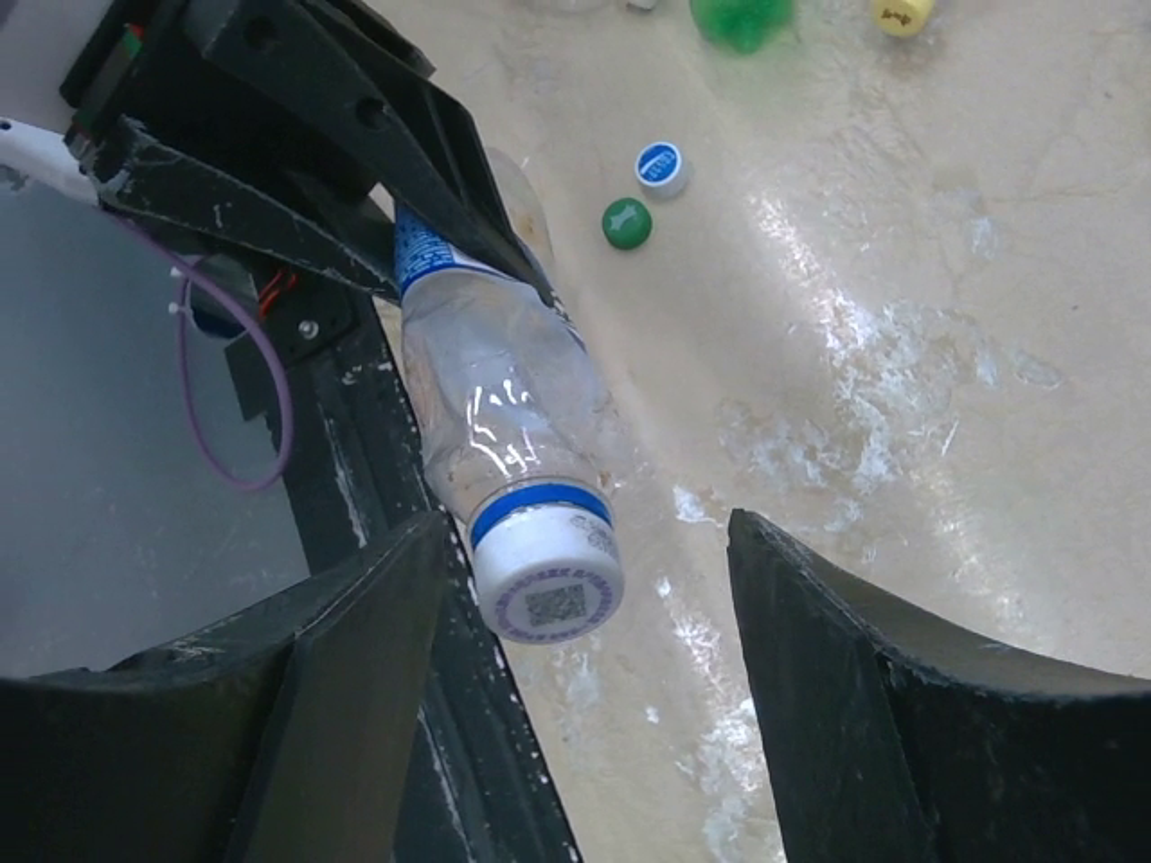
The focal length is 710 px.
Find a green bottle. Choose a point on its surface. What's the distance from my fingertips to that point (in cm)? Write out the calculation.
Where the fingertips would meet: pixel (583, 527), depth ≈ 14.9 cm
Green bottle: pixel (745, 36), depth ≈ 41.9 cm
Forward = object depth − fingertip depth = 41.9 − 14.9 = 27.0 cm
Right of the fingertips ≈ 9.5 cm
Down from the fingertips ≈ -26.1 cm
Distance = √(forward² + right² + down²) = √(27.0² + 9.5² + (-26.1)²) = 38.7 cm
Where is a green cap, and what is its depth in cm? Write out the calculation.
Position in the image: (624, 220)
Opposite edges: (627, 198), (627, 249)
Size in pixels = 249 − 198 = 51 px
Actual size ≈ 3.0 cm
Distance from the camera = focal length × actual size ÷ size in pixels = 710 × 3.0 ÷ 51 = 41.8 cm
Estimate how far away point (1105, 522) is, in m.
0.33
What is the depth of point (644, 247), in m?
0.43
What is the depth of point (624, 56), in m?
0.46
